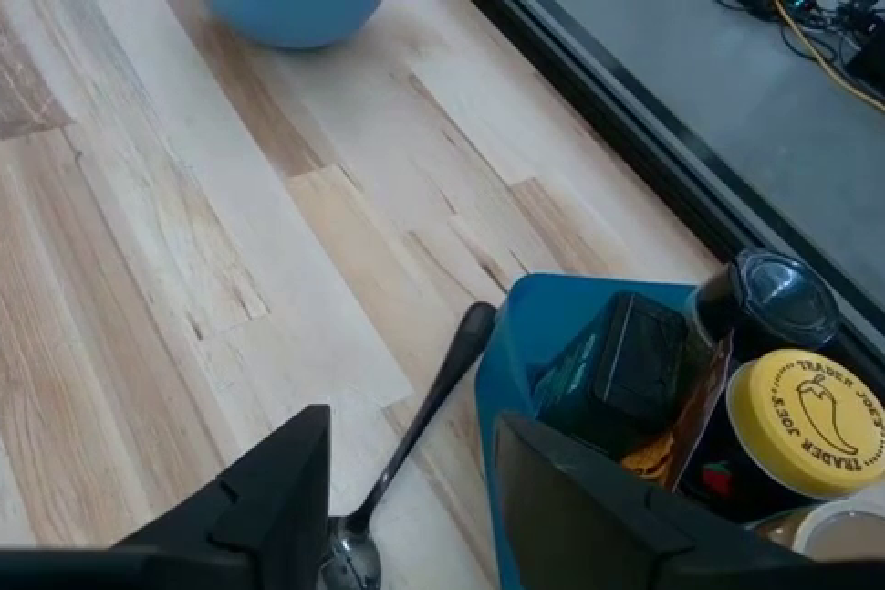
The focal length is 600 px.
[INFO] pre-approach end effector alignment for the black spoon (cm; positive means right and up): (-1.4, -11.1)
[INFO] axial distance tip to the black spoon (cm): 8.8
